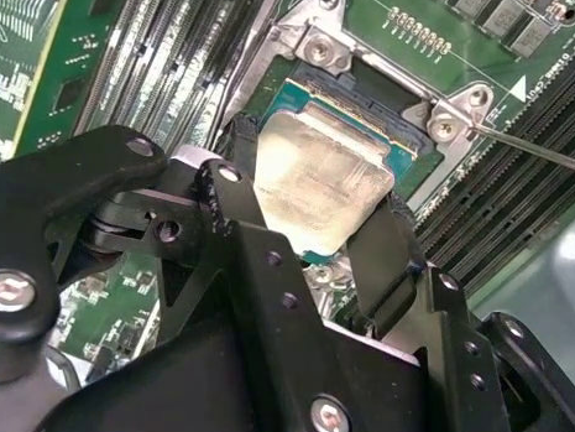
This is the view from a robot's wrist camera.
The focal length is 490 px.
the spot at pixel <466, 35> depth value (inches)	5.6
nearer to lens (the spot at pixel <465, 76> / the spot at pixel <324, 279>)	spot at pixel <465, 76>
distance between the spot at pixel <466, 421> and the spot at pixel <510, 60> (inches)	4.4
the spot at pixel <510, 60> camera distance (inches)	5.8
spatial distance the spot at pixel <466, 35> to the spot at pixel <324, 279> (inches)	3.8
